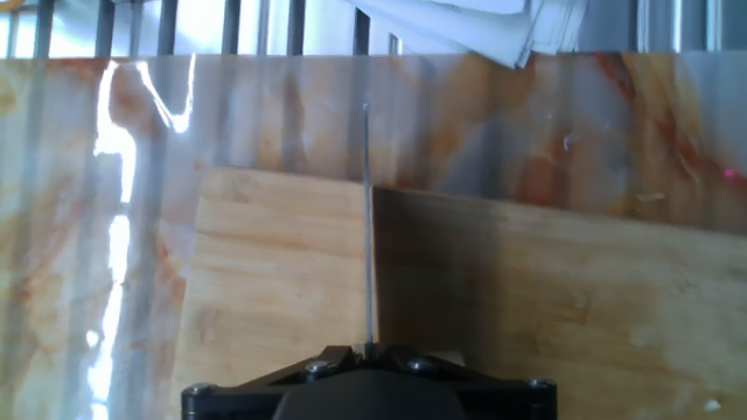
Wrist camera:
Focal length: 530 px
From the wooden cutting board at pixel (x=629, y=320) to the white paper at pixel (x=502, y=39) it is 0.169 meters.
